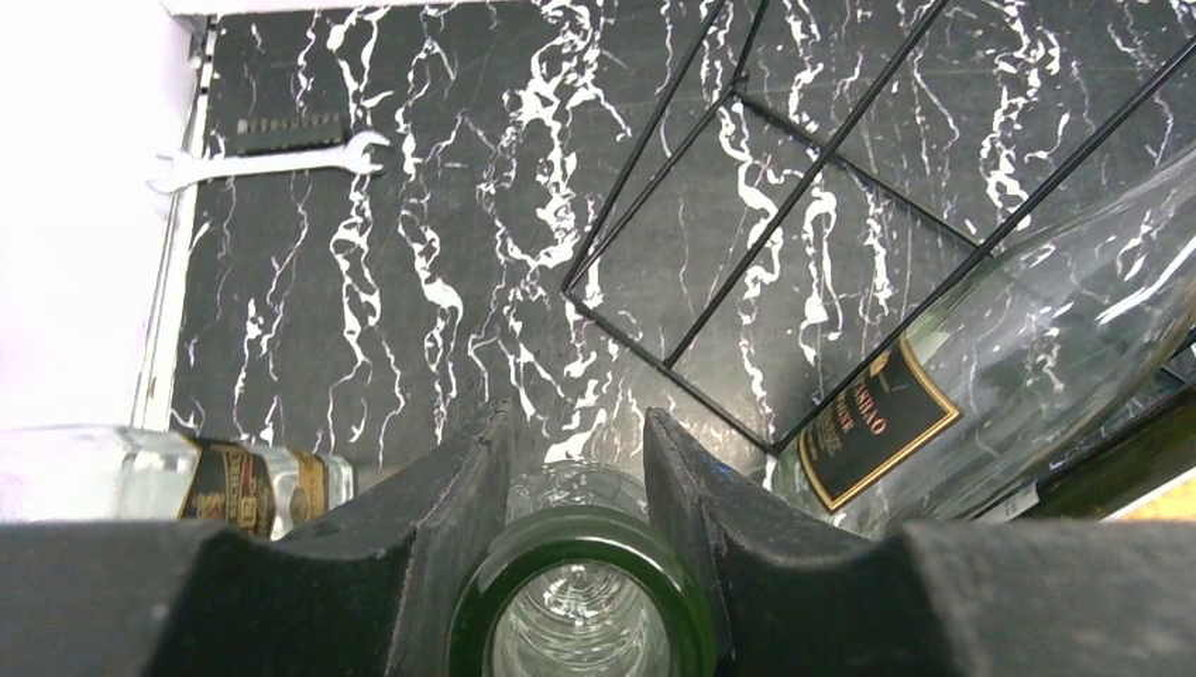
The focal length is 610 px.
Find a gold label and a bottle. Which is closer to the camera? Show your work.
Gold label: at (890, 412), depth ≈ 27.6 cm
Bottle: at (1035, 346), depth ≈ 24.5 cm
Depths: 24.5 < 27.6
Answer: bottle
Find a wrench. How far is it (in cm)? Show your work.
Location: (192, 169)
Edges: (170, 171), (366, 152)
Apparent span = √((366 − 170)² + (171 − 152)²) = 197 px
Physical span ≈ 14.3 cm
Depth = focal length × physical span ÷ apparent span = 610 × 14.3 ÷ 197 = 44.3 cm
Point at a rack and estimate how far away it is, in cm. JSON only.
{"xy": [595, 246], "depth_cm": 40.8}
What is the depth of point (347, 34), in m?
0.453
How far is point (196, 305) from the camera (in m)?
0.408
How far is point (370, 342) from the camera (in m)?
0.399
